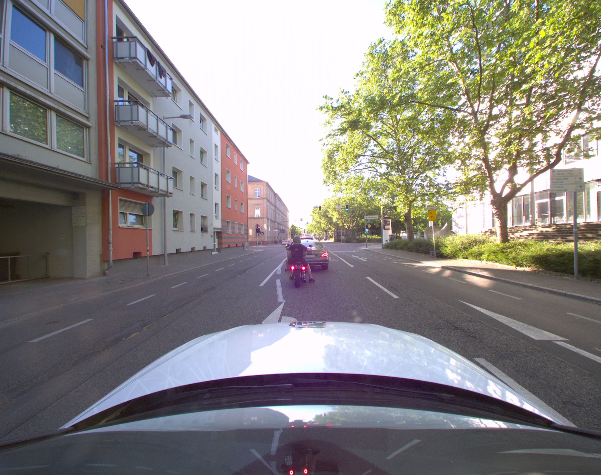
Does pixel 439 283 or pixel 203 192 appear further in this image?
pixel 203 192

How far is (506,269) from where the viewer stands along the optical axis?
30.2 feet

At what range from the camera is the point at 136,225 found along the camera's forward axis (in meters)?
11.6

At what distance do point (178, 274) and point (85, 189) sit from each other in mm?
4846

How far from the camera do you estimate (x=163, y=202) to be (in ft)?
43.3

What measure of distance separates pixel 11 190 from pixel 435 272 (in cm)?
1527

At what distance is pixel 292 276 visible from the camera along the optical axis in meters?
6.91

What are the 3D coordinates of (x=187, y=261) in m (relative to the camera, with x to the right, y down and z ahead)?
(-7.99, 1.69, 15.37)

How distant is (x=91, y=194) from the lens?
29.8 feet

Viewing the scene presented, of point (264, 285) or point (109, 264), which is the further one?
point (109, 264)

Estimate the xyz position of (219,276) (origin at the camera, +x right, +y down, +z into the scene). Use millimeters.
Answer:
(-3684, 1715, 9704)

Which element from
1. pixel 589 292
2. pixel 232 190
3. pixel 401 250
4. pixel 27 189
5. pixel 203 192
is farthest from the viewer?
pixel 232 190

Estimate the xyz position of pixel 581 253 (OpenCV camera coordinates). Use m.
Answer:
(9.36, 0.59, 7.59)

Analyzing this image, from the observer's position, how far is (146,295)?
21.8 ft

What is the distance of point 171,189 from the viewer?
485 inches

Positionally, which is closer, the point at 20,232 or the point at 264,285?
the point at 264,285

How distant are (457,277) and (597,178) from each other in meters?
19.1

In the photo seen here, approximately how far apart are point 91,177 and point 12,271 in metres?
4.56

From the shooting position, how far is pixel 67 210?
29.8ft

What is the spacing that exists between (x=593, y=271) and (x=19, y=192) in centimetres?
1830

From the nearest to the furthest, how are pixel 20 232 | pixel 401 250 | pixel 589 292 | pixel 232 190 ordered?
1. pixel 589 292
2. pixel 20 232
3. pixel 401 250
4. pixel 232 190

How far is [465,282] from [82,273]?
14172 mm

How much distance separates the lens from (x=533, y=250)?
9084 mm
